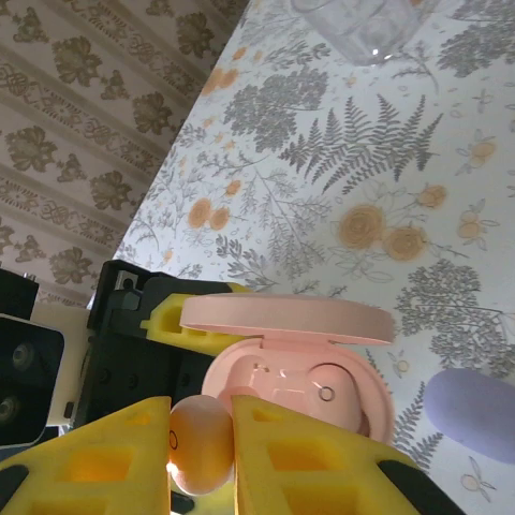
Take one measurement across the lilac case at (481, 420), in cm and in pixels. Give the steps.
Real size: about 3.9 cm
Edge pixels: (471, 449), (497, 380)
Size in the image = sqrt((497 - 471)^2 + (449 - 380)^2) = 74 px
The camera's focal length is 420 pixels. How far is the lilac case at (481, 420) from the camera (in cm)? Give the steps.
Distance from the camera = focal length * real size / size in the image = 420 * 3.9 / 74 = 22.1 cm
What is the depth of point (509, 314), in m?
0.249
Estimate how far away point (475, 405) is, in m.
0.223
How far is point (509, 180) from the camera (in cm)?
27.4
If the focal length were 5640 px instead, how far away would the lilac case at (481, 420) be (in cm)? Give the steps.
Distance from the camera = focal length * real size / size in the image = 5640 * 3.9 / 74 = 297.2 cm
